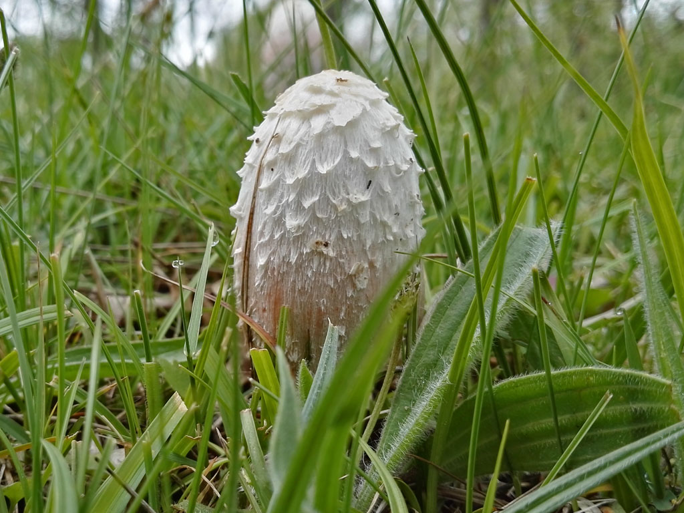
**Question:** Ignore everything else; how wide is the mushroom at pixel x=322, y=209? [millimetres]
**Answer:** ~57 millimetres

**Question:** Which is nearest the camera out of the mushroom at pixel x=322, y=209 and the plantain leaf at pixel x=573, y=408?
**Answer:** the plantain leaf

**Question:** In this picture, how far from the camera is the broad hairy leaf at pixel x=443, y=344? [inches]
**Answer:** ~8.7 inches

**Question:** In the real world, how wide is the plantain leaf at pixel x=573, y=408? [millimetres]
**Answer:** ~24 millimetres

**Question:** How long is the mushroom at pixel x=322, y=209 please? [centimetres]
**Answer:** ~9.1 centimetres

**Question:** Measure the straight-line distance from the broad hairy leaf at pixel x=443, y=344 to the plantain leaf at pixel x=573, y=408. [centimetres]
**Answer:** ~3.9 centimetres

